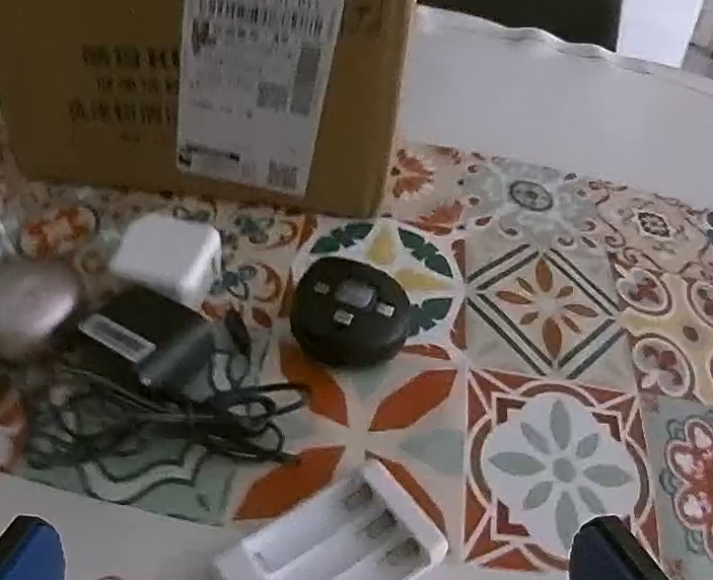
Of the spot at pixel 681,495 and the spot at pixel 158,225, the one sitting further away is the spot at pixel 158,225.
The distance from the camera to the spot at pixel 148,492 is 22.7 cm.
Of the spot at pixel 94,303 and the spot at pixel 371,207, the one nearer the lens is the spot at pixel 94,303.
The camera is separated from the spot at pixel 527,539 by 22.9 cm.
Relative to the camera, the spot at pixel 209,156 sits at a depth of 33.3 cm.
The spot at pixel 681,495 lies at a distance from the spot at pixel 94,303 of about 29.6 cm.
